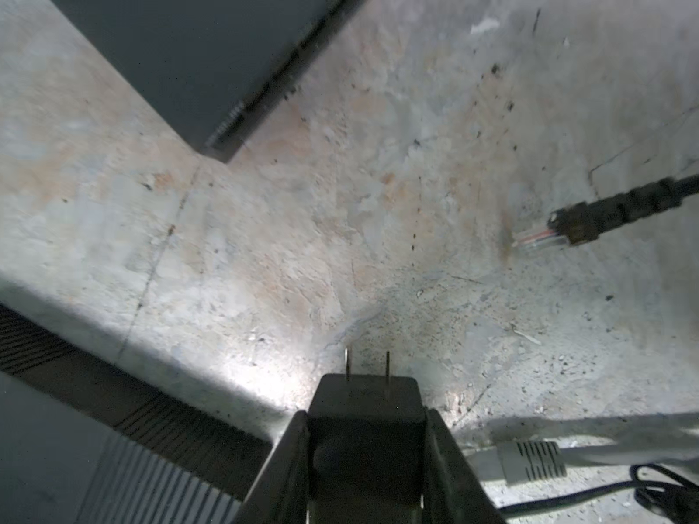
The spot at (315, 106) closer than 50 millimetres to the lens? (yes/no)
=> No.
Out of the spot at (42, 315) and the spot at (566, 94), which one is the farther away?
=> The spot at (42, 315).
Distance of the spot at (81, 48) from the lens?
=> 125 millimetres.
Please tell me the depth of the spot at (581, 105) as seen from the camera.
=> 109 millimetres.
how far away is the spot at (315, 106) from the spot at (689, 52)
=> 145 millimetres.
